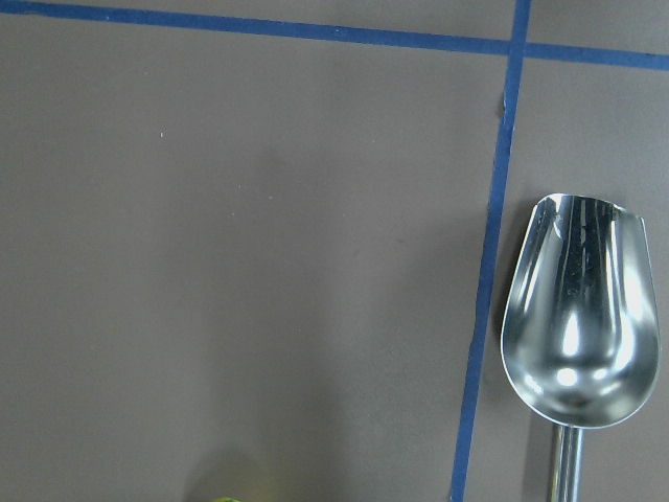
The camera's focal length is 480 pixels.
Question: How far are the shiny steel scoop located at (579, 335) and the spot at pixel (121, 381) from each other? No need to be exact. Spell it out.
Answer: thirty-three centimetres

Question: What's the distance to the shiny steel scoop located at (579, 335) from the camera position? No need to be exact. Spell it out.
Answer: thirty-two centimetres

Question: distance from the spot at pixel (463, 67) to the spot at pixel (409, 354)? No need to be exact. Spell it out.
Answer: twenty centimetres

